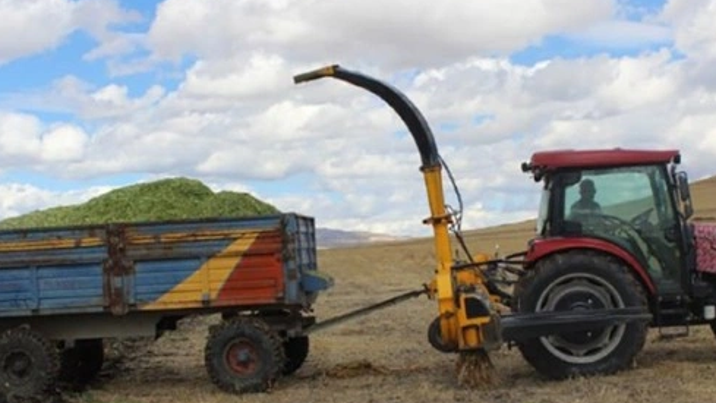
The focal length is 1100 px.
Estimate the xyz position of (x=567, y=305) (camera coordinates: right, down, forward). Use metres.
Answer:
(1.97, 0.98, 10.30)

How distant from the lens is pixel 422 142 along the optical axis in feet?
36.1

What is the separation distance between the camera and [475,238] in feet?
195

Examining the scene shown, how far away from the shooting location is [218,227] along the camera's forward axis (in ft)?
35.8

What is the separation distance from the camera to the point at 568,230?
1063 cm

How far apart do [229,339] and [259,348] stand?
0.32 m

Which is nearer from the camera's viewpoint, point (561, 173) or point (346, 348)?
point (561, 173)

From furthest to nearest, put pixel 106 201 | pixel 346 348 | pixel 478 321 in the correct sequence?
pixel 106 201, pixel 346 348, pixel 478 321

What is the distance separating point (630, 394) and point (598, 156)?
2.52m

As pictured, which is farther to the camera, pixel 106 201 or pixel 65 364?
pixel 106 201

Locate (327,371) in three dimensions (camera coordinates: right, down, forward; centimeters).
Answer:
(-34, 186, 1210)

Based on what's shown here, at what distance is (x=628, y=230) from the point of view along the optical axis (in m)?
10.6

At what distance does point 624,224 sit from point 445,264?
5.87 ft

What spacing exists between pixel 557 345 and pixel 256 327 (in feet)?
9.58

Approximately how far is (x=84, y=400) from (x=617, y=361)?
5.26 meters

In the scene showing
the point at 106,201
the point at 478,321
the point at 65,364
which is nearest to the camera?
the point at 478,321

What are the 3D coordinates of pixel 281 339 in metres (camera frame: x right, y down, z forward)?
(-0.76, 1.38, 11.05)

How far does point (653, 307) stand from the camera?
35.0ft

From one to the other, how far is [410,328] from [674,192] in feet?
22.0

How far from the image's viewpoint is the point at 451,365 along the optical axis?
11.9 m

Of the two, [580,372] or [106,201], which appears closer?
[580,372]

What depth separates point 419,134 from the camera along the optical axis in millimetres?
11007

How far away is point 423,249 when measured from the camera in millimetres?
47647
